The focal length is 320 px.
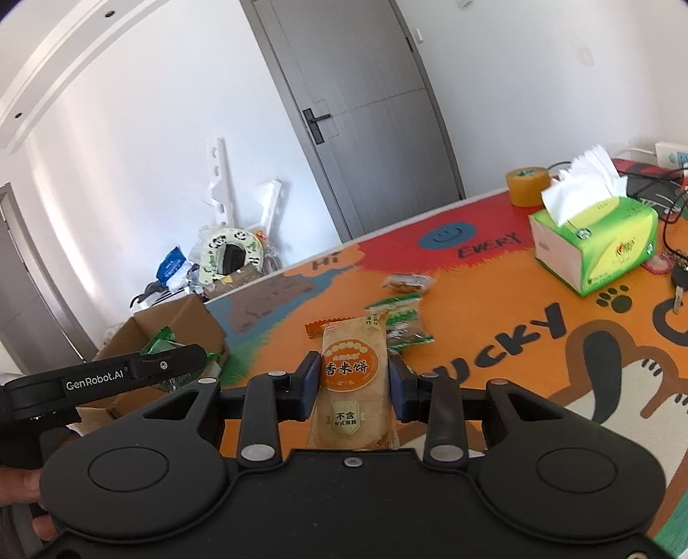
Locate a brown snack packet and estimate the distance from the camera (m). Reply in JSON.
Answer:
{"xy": [406, 283], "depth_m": 0.375}

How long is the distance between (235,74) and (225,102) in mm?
190

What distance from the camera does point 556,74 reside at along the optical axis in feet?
2.059

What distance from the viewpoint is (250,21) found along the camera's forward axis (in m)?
1.358

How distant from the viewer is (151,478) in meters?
0.042

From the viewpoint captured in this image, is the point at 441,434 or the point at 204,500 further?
the point at 441,434

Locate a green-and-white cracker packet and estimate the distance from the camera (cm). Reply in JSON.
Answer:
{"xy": [398, 320], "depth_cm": 31.0}

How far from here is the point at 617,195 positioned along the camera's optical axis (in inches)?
9.80

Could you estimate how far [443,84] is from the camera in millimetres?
1456

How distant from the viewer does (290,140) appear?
173.0 centimetres

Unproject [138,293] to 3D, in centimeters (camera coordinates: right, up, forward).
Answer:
(-165.8, -7.2, 207.0)

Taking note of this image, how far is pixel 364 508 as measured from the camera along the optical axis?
0.141ft

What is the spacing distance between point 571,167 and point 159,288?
230.3 centimetres

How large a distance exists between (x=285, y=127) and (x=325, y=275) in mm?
1517

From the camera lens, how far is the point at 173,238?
6.280 feet

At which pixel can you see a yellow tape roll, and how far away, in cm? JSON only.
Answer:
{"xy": [527, 185], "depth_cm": 44.9}

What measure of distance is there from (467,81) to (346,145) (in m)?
0.818

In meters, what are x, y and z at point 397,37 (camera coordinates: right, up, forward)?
(0.258, 1.458, 1.483)

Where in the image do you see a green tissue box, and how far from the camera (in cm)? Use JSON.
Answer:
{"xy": [598, 250], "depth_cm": 22.8}

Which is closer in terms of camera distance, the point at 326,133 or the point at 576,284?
the point at 576,284

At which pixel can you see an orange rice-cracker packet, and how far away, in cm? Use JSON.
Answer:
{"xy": [353, 379], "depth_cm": 12.0}

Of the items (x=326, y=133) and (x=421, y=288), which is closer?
(x=421, y=288)
